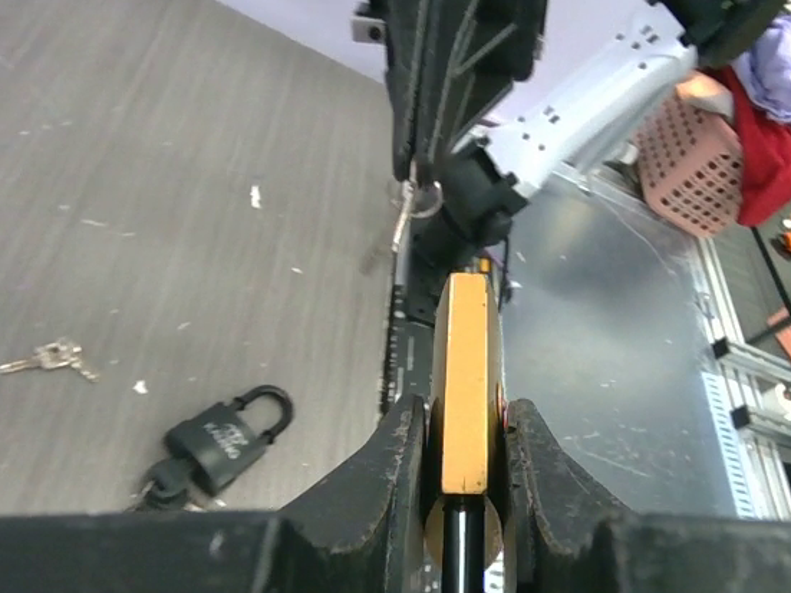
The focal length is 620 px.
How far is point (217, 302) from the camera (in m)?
0.534
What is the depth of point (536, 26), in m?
0.241
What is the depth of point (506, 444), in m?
0.114
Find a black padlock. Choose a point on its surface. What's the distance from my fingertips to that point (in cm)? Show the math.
Where the fingertips would meet: at (457, 414), depth ≈ 14.9 cm
Black padlock: at (211, 440), depth ≈ 44.4 cm
Forward = object depth − fingertip depth = 44.4 − 14.9 = 29.5 cm
Right of the fingertips ≈ -18.1 cm
Down from the fingertips ≈ 5.4 cm
Distance = √(forward² + right² + down²) = √(29.5² + (-18.1)² + 5.4²) = 35.0 cm
